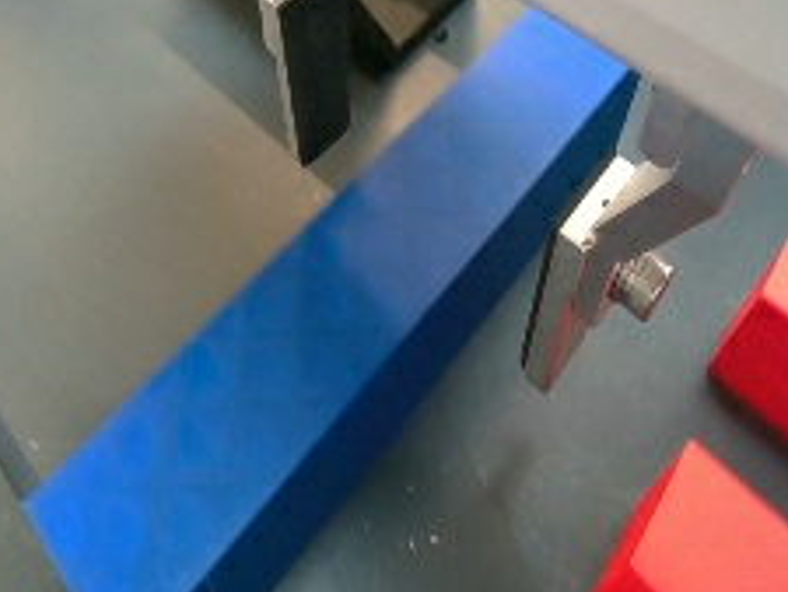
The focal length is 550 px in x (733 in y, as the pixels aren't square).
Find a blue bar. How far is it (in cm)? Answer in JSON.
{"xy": [173, 523], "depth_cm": 11.2}
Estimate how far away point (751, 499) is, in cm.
12.2
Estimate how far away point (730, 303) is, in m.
0.18
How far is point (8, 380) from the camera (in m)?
0.17
